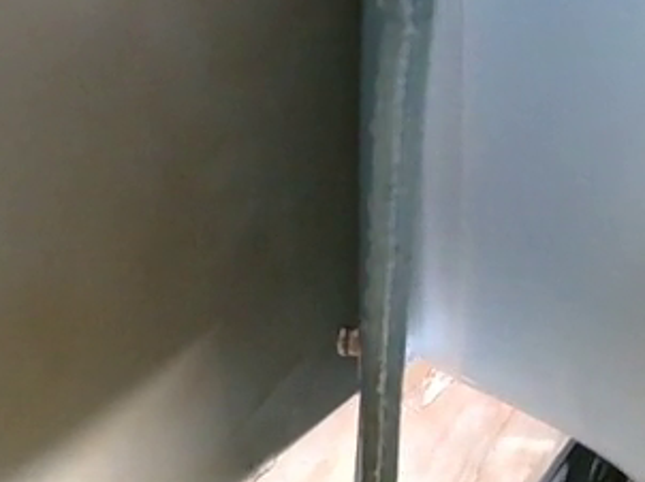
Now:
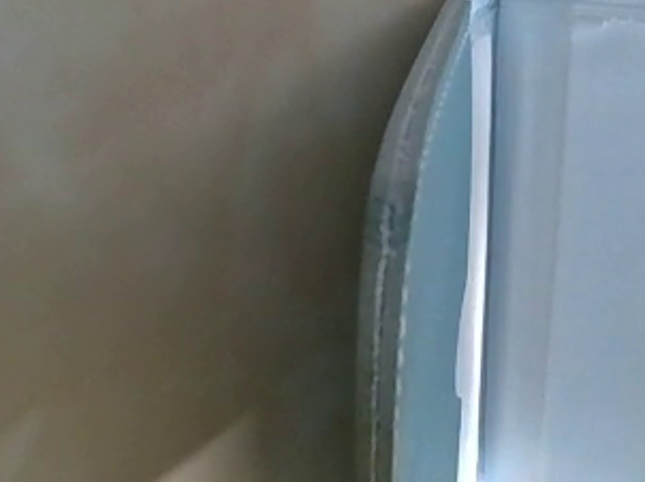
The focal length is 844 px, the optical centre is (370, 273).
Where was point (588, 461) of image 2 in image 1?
[521, 265]
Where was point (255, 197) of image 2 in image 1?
out of view
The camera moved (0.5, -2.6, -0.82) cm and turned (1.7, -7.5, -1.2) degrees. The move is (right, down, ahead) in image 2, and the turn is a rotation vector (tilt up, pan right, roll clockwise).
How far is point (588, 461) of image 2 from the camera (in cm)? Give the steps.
In image 1: (521, 265)
Lens distortion: small
Corrected for the turn = (521, 265) rotated by (-1.7, 7.5, 1.2) degrees = (638, 295)
Disparity in y = 295 − 461 = -166 px
Pixels from centre = 295 − 273 = 22 px
Depth = (focal length × move down − pixels from centre × move ahead) ÷ disparity = (844 × (-2.6) − 22 × (-0.82)) ÷ (-166) = (-2194.4 − (-18.04)) ÷ (-166) = -2176.36 ÷ (-166) = 13.1 cm
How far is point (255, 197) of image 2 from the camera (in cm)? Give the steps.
In image 1: out of view, so can't triangulate
Depth ≈ 10.0 cm
